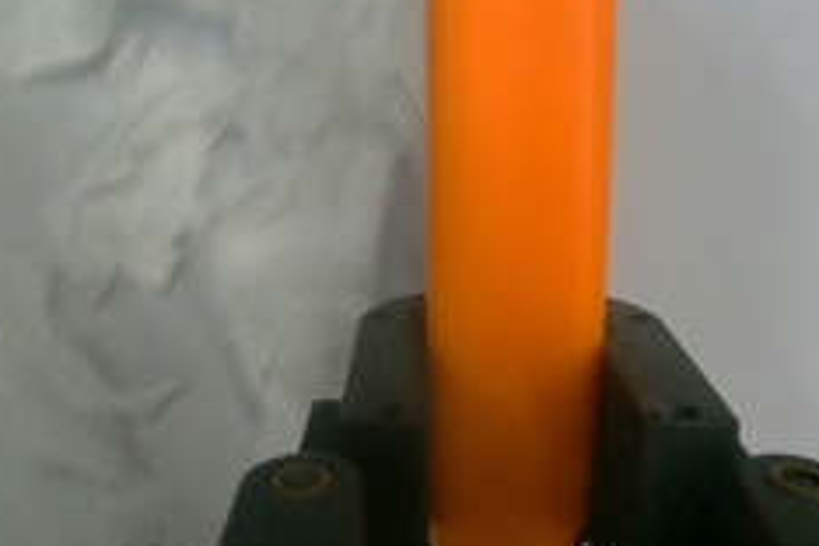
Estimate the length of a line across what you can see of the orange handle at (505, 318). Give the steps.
Actual size ≈ 2.0 cm
Opposite edges: (432, 318), (600, 318)
Apparent size = 600 - 432 = 168 px
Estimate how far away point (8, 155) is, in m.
0.174
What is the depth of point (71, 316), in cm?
17.1
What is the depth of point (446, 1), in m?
0.084
